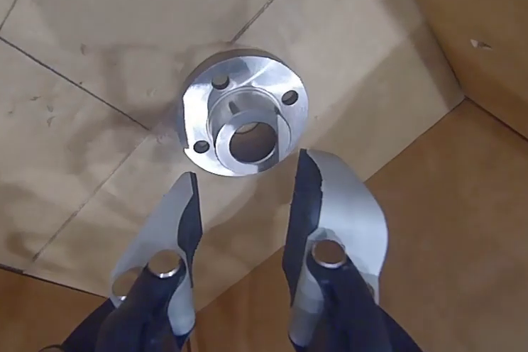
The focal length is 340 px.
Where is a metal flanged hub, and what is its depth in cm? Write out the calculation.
Pixel: (243, 114)
Edges: (180, 113), (306, 113)
Apparent span = 306 - 180 = 126 px
Real span ~ 5.3 cm
Distance = focal length * real span / apparent span = 340 * 5.3 / 126 = 14.3 cm
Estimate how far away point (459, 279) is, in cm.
13.8
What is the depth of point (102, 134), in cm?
14.0
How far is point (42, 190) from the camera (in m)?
0.150
